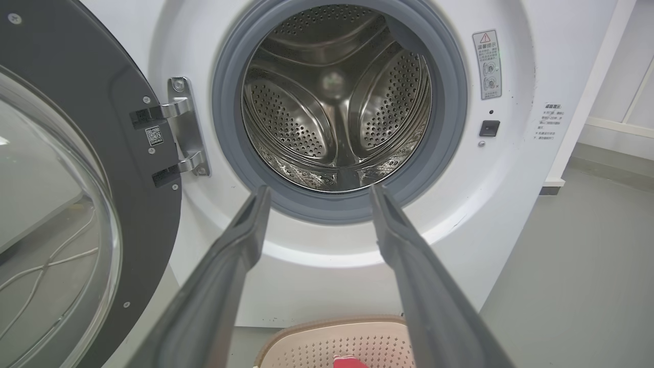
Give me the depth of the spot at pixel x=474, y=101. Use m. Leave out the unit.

0.325

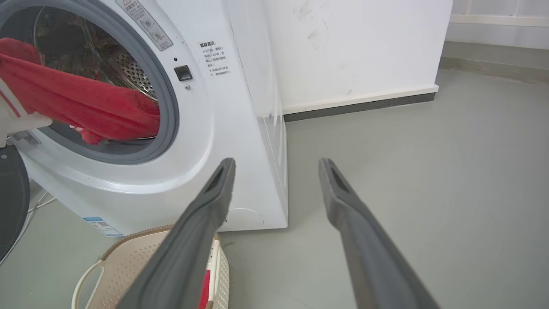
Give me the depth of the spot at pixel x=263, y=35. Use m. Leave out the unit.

0.599

